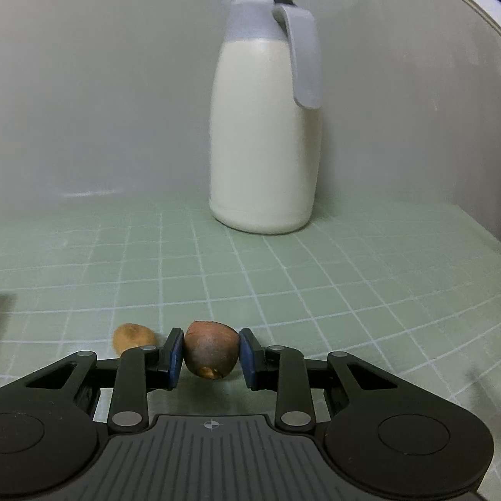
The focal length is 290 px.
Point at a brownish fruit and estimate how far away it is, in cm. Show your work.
Pixel: (210, 343)
Opposite edges: (209, 378), (212, 321)
Size in the image = sqrt((212 - 209)^2 + (378 - 321)^2) = 57 px
Physical size: about 2.8 cm
Depth = focal length * physical size / size in the image = 290 * 2.8 / 57 = 14.2 cm
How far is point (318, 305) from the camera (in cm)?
21.7
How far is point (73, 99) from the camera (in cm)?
31.9
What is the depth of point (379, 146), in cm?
40.0
